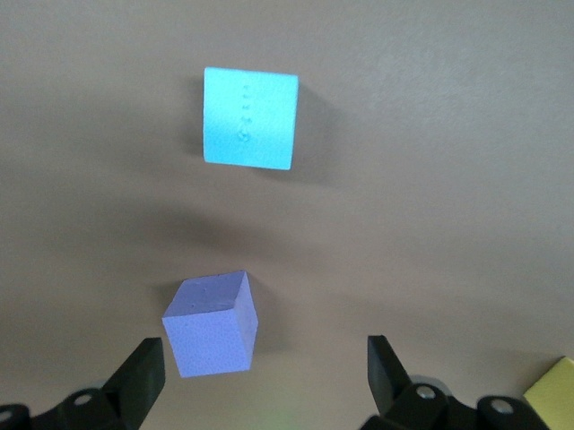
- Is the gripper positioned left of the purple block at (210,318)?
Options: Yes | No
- No
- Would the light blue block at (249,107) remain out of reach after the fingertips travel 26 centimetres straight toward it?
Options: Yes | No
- No
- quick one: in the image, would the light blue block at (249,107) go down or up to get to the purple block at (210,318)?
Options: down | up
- down
